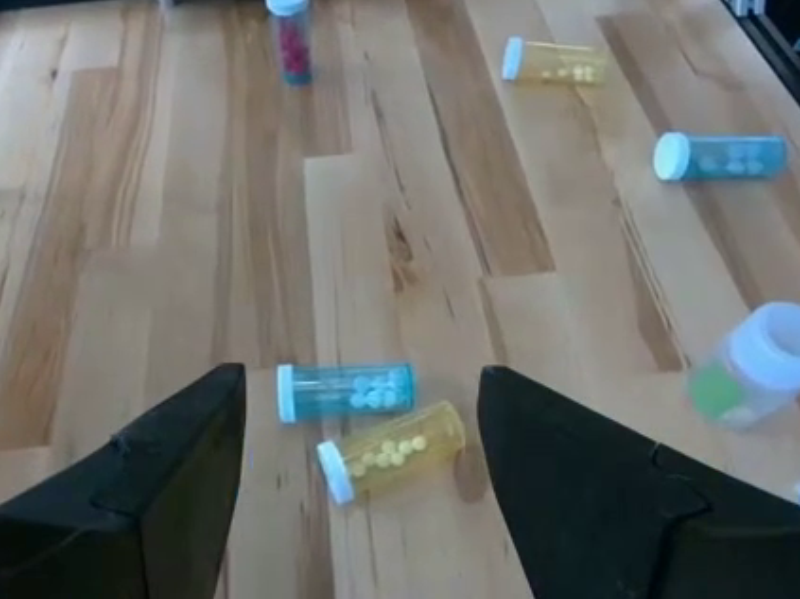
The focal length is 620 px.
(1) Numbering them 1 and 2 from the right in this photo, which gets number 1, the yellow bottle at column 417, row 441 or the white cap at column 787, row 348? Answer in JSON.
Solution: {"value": "the white cap"}
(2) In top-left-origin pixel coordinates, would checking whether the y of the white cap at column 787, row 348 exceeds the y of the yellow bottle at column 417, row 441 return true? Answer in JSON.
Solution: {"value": "no"}
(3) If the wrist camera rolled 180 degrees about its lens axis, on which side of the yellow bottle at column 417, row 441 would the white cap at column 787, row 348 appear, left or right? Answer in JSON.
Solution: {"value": "left"}
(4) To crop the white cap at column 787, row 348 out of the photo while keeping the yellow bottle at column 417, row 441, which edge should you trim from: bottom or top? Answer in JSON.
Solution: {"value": "top"}
